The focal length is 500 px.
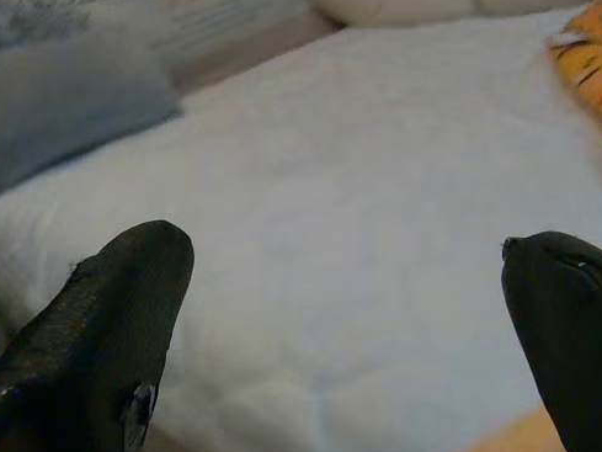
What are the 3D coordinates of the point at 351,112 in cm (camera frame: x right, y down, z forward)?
(8.5, -18.9, 83.5)

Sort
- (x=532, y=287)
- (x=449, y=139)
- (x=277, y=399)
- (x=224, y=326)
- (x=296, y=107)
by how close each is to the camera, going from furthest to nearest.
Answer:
1. (x=296, y=107)
2. (x=449, y=139)
3. (x=224, y=326)
4. (x=277, y=399)
5. (x=532, y=287)

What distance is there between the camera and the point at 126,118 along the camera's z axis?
3.187 ft

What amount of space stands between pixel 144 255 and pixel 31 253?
28.77 inches

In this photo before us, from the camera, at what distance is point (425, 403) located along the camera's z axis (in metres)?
0.34

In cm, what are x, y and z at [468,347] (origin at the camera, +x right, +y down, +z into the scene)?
(12.1, 8.8, 36.3)

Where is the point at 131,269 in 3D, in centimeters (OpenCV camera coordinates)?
(-2.6, 0.7, 7.9)

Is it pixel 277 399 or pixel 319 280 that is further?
pixel 319 280

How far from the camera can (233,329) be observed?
1.527ft

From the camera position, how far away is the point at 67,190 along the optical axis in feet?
2.70

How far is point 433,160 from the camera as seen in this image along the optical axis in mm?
618

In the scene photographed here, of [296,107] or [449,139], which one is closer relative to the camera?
[449,139]

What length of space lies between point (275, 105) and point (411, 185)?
458 mm

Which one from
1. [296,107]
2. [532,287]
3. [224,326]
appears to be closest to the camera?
[532,287]

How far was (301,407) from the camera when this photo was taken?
39.1cm

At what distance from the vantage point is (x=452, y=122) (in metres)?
0.71

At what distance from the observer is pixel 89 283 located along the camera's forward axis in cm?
7.4

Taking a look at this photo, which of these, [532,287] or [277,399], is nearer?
[532,287]

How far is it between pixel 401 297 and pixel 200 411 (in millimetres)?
204

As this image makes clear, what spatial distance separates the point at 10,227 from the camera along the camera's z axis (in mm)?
785

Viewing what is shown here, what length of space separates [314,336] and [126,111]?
717 millimetres

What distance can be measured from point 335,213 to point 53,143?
613mm

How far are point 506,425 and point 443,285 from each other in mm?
139
